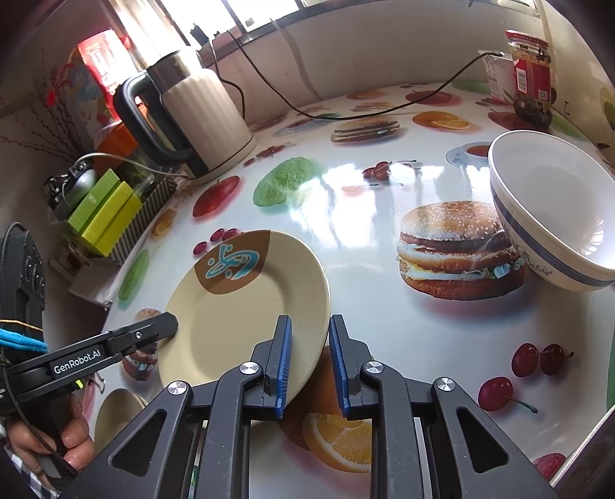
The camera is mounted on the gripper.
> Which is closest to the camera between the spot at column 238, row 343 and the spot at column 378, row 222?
the spot at column 238, row 343
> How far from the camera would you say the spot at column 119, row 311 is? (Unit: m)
0.257m
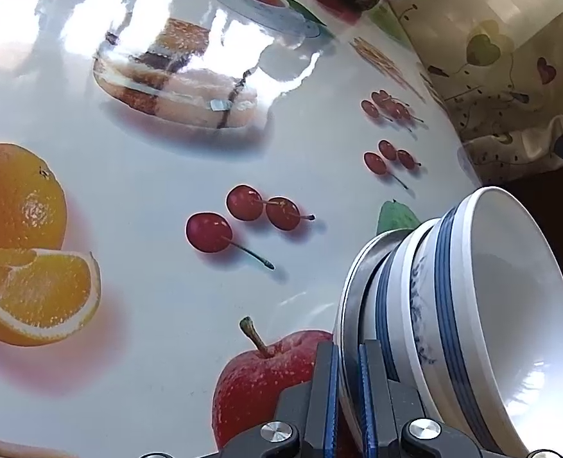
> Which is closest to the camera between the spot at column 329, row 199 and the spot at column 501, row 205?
the spot at column 501, row 205
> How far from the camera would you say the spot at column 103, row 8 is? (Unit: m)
0.179m
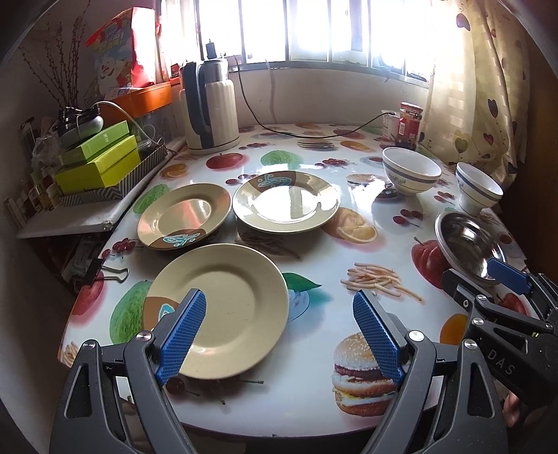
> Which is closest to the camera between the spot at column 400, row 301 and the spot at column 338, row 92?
the spot at column 400, row 301
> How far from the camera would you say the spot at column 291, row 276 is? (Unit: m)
0.223m
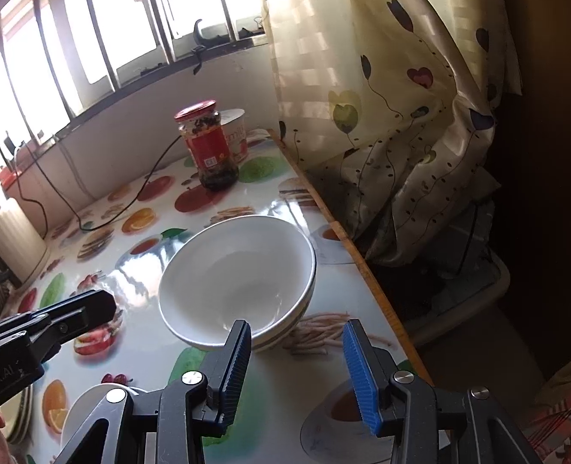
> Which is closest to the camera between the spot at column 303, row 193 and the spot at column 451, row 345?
the spot at column 303, row 193
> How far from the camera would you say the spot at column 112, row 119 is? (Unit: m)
0.480m
